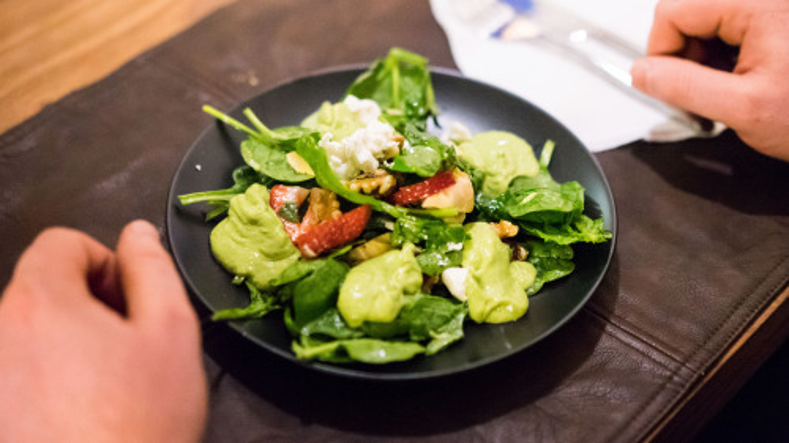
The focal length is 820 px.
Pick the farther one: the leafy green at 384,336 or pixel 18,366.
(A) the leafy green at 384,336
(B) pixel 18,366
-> A
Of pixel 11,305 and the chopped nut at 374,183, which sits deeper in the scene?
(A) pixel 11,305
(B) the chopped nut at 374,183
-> B
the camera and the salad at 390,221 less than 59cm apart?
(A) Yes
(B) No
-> A
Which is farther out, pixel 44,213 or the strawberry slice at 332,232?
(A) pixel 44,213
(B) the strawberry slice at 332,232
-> A
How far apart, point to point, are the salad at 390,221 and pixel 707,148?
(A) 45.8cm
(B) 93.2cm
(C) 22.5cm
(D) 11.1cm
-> C
